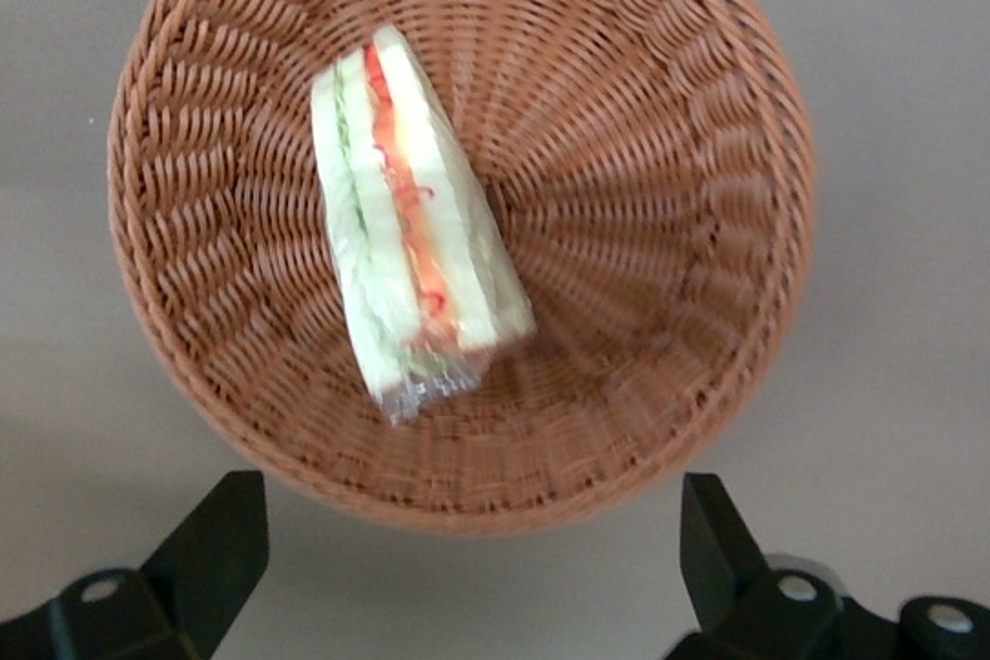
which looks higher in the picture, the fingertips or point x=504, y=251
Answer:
Point x=504, y=251 is higher in the picture.
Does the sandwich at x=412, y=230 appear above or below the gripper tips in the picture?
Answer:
In the picture, the sandwich at x=412, y=230 is above the gripper tips.
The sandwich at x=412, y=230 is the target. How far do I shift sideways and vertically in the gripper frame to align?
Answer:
Move the gripper 28 millimetres left and 47 millimetres up.
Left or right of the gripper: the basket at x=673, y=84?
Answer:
Right for the basket at x=673, y=84.
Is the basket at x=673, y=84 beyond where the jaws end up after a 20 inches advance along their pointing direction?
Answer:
No
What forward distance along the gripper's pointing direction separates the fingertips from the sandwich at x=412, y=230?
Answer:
Looks like 90 millimetres.
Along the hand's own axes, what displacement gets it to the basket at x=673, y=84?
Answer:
The TCP reaches the basket at x=673, y=84 after a tool-frame translation of 77 millimetres right, 103 millimetres up and 173 millimetres forward.
